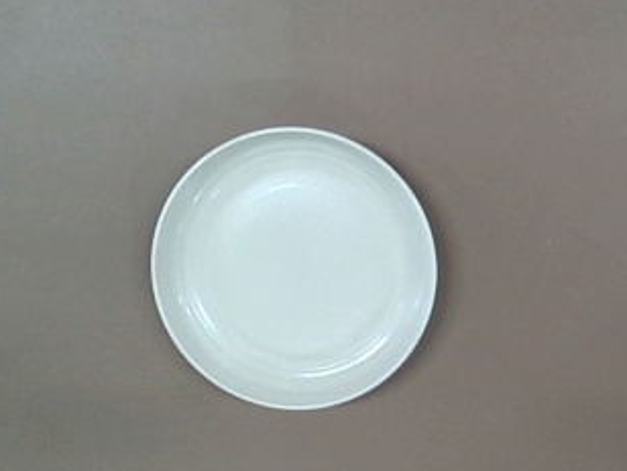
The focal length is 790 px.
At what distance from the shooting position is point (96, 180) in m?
0.597

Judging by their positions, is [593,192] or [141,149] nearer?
[593,192]

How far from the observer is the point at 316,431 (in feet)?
1.947

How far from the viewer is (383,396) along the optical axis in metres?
0.580

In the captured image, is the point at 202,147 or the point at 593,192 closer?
the point at 593,192

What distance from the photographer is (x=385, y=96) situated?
551mm

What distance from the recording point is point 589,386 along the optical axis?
21.70 inches

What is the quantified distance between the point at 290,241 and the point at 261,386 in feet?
0.352

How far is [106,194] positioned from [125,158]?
1.19 inches

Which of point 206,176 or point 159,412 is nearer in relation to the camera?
point 206,176

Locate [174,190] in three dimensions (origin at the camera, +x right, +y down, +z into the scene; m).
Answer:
(-0.094, -0.031, 0.565)

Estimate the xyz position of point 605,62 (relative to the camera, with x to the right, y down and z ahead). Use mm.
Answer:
(201, -120, 521)

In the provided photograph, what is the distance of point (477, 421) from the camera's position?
0.570 metres

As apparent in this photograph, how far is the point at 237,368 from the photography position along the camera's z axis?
0.587 metres

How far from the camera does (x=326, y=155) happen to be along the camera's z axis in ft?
1.822

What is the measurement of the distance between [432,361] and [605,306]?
5.18 inches

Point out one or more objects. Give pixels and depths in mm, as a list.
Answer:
- beige plate [294, 268]: 576 mm

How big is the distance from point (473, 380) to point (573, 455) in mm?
94
